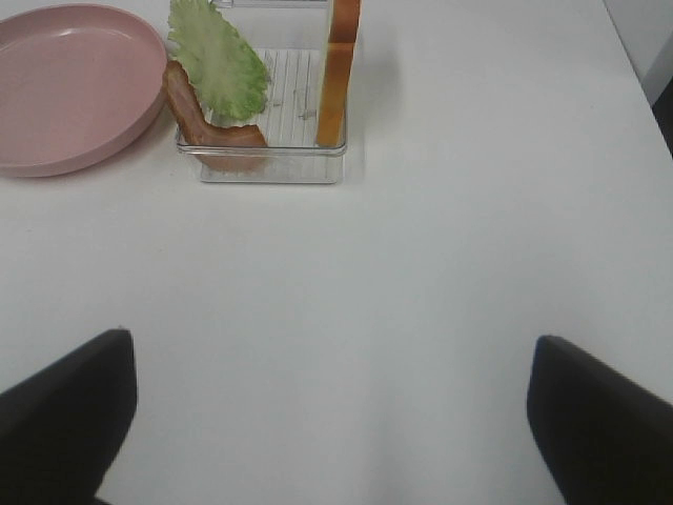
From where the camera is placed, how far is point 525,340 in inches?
14.42

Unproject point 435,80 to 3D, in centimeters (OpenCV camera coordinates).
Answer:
(9.4, -14.5, 50.1)

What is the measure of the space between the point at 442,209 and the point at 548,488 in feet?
0.676

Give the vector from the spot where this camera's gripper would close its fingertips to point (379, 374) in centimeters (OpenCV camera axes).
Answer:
(2.8, 6.3, 23.4)

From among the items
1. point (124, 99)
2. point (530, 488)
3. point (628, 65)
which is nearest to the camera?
point (530, 488)

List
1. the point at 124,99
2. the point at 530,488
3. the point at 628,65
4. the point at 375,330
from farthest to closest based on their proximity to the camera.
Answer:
the point at 628,65 → the point at 124,99 → the point at 375,330 → the point at 530,488

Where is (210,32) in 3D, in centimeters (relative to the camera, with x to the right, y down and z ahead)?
(-11.2, -17.9, 47.0)

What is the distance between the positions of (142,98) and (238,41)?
106 millimetres

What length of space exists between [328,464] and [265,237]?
0.561ft

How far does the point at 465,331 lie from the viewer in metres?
0.370

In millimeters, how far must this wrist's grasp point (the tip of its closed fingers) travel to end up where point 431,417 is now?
244

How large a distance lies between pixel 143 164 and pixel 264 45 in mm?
178

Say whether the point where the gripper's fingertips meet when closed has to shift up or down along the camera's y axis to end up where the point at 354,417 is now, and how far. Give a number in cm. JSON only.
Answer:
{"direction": "down", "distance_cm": 8.7}

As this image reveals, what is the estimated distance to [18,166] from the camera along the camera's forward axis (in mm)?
416

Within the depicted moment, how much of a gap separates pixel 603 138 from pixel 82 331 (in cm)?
44.6

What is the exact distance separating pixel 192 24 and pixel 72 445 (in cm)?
41.9

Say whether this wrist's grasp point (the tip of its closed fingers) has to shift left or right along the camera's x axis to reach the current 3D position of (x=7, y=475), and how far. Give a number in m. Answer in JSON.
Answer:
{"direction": "left", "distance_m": 0.046}

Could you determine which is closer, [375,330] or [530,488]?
[530,488]

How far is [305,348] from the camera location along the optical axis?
0.364 metres

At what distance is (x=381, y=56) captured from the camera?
519 mm

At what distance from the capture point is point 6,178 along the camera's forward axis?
1.451 feet

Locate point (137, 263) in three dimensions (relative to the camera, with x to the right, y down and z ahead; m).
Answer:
(-0.151, 0.022, 0.400)

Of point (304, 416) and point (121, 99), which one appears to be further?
point (121, 99)

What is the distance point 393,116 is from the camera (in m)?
0.477

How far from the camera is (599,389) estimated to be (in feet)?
0.312

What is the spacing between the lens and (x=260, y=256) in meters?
0.402

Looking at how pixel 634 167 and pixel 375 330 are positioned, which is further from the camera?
pixel 634 167
